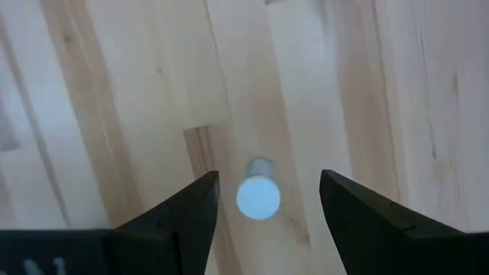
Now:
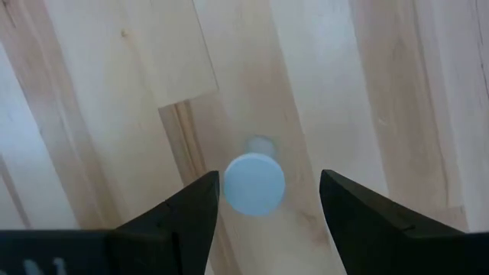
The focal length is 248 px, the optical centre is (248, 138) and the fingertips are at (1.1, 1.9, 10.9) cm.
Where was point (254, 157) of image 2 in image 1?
[257, 175]
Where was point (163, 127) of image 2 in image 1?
[186, 146]
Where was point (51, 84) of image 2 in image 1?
[97, 105]
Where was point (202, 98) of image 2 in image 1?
[218, 125]
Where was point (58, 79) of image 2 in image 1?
[103, 101]
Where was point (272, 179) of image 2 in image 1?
[270, 192]
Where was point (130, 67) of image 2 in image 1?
[163, 97]
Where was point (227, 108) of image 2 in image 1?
[238, 134]
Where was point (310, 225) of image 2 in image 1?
[295, 228]
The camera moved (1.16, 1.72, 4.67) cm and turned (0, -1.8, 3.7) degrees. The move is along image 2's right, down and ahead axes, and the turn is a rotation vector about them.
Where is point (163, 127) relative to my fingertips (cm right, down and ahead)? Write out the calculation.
Match in image 1: (186, 146)
Lens distortion: small
With the camera's turn undone = (186, 146) rotated by (0, 1.8, -3.7) degrees = (195, 150)
Parallax in x = 195 - 163 = 32 px
Pixels from centre = 195 - 248 = -53 px
Depth = (focal length × move right - pixels from centre × move ahead) / parallax = (248 × 1.16 - (-53) × 4.67) / 32 = (287.68 - (-247.51)) / 32 = 535.19 / 32 = 16.7 cm
Right of the camera = (x - centre x) × depth / focal length = (163 - 248) × 16.7 / 248 = -5.7 cm
Down from the camera = (y - centre y) × depth / focal length = (127 - 138) × 16.7 / 248 = -0.7 cm
From the fingertips = (right, down, depth) - fingertips = (-5.7, -0.7, 16.7) - (1.1, 1.9, 10.9) = (-6.8, -2.6, 5.8) cm
Between the fingers? no
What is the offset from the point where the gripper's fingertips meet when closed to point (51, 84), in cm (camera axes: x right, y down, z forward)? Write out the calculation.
Match in image 1: (97, 105)
Lens distortion: small
With the camera's turn undone = (97, 105) rotated by (0, 1.8, -3.7) degrees = (106, 115)
Parallax in x = 106 - 51 = 55 px
Pixels from centre = 106 - 248 = -142 px
Depth = (focal length × move right - pixels from centre × move ahead) / parallax = (248 × 1.16 - (-142) × 4.67) / 55 = (287.68 - (-663.14)) / 55 = 950.82 / 55 = 17.3 cm
Right of the camera ≈ -13.9 cm
Down from the camera ≈ -3.8 cm
From the fingertips = (right, down, depth) - fingertips = (-13.9, -3.8, 17.3) - (1.1, 1.9, 10.9) = (-15.0, -5.7, 6.4) cm
Between the fingers? no
